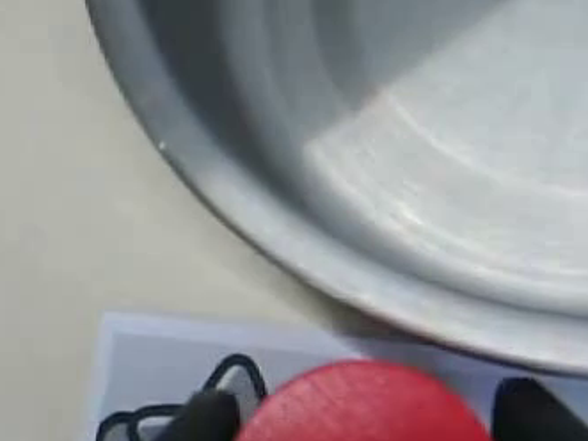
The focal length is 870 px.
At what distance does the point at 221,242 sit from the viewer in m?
0.174

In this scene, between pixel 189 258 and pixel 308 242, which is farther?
pixel 189 258

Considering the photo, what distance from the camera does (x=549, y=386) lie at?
151 millimetres

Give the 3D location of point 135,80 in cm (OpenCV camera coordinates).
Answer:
(-2.5, -2.2, 13.8)

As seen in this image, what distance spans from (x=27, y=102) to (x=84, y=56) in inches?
0.62

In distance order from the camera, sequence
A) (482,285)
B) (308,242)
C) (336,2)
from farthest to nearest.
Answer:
(336,2) > (482,285) > (308,242)

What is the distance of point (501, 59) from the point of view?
0.170 m

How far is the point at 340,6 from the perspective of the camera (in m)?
0.181

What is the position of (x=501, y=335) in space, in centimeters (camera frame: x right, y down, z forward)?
(2.7, 1.5, 11.3)

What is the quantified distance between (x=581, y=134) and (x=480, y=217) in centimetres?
2.5

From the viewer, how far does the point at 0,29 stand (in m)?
0.201

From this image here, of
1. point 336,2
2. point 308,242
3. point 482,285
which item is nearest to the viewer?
point 308,242

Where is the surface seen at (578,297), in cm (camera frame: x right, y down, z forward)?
(5.0, 1.4, 15.2)

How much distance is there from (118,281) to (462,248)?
6.9cm

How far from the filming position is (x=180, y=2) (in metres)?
0.164

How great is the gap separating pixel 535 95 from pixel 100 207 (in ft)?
0.295

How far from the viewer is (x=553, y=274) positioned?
15.5 centimetres

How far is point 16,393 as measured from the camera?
0.573 feet

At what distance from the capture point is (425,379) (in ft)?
0.330

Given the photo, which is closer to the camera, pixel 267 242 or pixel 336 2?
pixel 267 242

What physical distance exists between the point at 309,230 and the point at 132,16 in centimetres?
4.7
